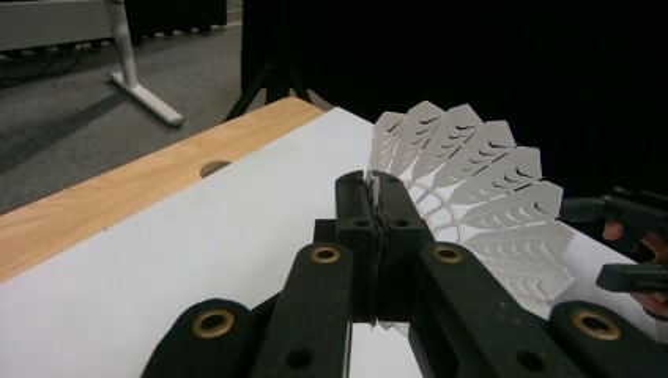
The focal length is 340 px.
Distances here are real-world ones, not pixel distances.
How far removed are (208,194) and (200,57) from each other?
6.360 feet

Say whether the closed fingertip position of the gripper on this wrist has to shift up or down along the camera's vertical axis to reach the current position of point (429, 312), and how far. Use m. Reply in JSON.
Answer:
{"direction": "down", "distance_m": 0.019}

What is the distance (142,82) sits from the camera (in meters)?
1.70

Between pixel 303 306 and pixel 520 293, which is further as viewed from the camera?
pixel 520 293

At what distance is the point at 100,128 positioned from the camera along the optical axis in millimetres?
1382

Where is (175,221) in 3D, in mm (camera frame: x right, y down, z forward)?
(-161, 32, 346)

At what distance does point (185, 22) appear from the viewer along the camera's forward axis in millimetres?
2186

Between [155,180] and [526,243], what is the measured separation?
40.0 centimetres

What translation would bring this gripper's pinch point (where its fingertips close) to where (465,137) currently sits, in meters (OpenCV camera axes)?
(0.052, -0.032, 0.047)

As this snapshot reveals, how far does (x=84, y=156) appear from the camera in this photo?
4.101 feet

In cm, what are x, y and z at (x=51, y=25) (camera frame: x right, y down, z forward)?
(-108.0, -62.6, 129.8)

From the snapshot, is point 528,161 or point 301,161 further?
point 301,161

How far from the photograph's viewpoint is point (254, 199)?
1.292ft

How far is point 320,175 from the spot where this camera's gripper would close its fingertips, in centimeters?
33.8

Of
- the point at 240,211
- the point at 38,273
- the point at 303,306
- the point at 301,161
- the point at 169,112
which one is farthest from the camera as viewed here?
the point at 169,112

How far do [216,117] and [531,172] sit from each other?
1627 millimetres

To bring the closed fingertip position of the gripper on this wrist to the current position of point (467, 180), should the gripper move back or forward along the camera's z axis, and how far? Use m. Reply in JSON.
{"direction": "forward", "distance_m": 0.052}

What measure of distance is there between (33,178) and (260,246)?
1222 millimetres

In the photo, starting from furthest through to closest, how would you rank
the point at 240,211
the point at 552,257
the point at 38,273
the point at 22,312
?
the point at 240,211 > the point at 38,273 > the point at 22,312 > the point at 552,257

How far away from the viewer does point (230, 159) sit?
46.8 centimetres

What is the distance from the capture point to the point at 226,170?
0.42m

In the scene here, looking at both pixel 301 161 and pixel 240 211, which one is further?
pixel 301 161

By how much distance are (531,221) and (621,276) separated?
17.6 cm

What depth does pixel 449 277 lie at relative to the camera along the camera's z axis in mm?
67

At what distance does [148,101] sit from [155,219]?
1.40 metres

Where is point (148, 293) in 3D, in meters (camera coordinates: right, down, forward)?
(-0.155, 0.087, 0.285)

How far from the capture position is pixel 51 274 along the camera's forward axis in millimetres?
280
